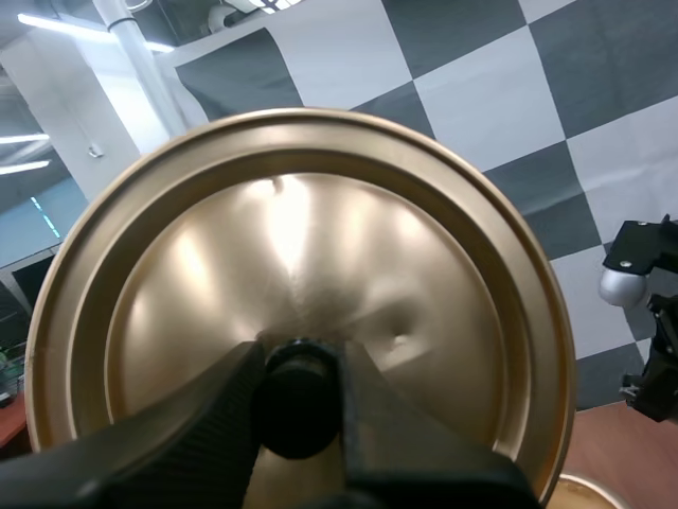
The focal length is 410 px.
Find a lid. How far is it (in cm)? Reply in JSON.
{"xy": [273, 227], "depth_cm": 14.9}
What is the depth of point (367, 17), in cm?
55.5
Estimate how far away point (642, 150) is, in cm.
53.7
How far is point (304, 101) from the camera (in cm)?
59.4
